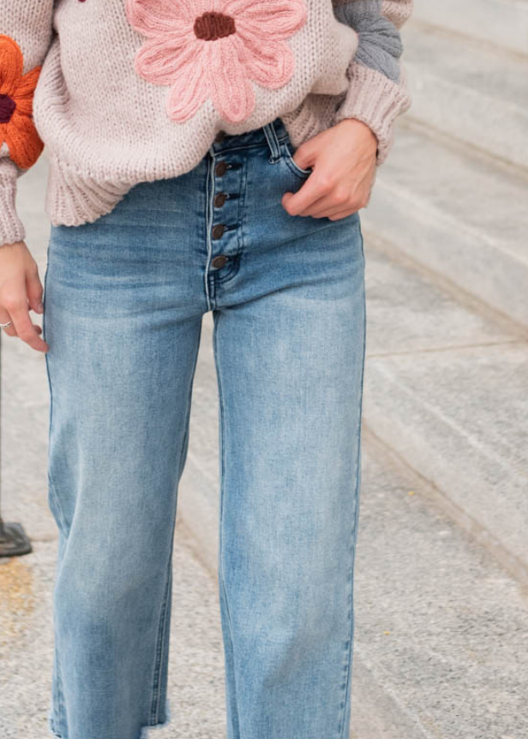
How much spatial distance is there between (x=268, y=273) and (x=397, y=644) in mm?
1028

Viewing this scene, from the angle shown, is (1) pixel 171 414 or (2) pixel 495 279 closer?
(1) pixel 171 414

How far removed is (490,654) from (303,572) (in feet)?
2.94

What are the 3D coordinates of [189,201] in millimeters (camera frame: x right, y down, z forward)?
(-91, -206, 2168)

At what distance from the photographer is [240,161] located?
7.10ft

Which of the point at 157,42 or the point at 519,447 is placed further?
the point at 519,447

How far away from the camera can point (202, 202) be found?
2.17m

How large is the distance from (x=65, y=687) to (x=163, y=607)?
182mm

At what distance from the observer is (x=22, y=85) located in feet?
7.37

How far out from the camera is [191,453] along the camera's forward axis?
3.77 metres

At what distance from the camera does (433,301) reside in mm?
4386

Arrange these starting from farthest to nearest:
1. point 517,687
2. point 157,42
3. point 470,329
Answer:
point 470,329, point 517,687, point 157,42

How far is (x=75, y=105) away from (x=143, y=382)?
360mm

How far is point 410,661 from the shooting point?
117 inches

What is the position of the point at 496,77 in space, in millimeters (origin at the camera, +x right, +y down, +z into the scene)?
(706, -882, 5357)

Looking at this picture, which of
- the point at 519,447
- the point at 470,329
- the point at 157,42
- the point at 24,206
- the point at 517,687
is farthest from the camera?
the point at 24,206

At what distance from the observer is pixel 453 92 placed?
529cm

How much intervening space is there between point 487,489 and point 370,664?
542 millimetres

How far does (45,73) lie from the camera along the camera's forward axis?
2.25 metres

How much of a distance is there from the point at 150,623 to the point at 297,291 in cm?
55

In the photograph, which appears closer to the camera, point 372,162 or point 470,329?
point 372,162

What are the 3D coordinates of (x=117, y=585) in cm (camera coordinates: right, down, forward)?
(-19, 28, 236)

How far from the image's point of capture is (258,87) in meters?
2.13
